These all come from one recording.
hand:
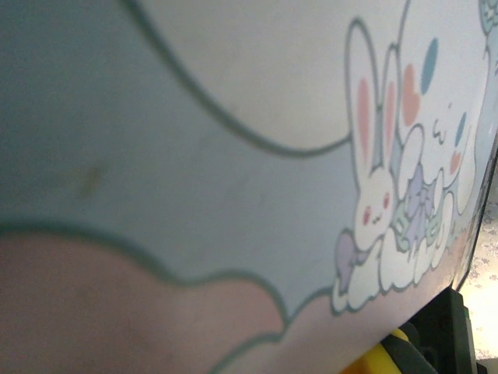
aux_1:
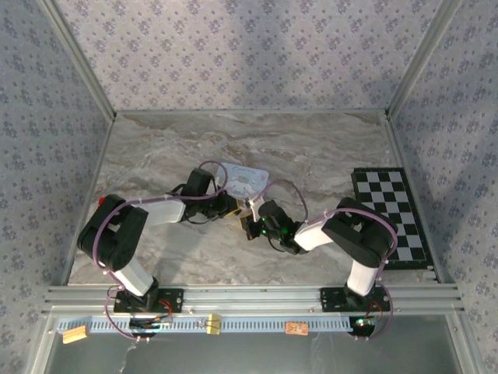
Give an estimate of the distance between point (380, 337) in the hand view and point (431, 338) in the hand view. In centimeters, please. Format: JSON {"answer_cm": 9.9}
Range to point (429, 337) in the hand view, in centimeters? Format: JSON {"answer_cm": 13.3}
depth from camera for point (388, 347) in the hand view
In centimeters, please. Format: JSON {"answer_cm": 5.7}
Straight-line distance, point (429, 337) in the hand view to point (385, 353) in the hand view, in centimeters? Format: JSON {"answer_cm": 10.1}
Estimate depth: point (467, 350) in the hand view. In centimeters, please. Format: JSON {"answer_cm": 13.0}
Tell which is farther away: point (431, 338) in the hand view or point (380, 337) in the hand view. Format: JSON {"answer": "point (431, 338) in the hand view"}
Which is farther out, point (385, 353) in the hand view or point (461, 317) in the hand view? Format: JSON {"answer": "point (461, 317) in the hand view"}
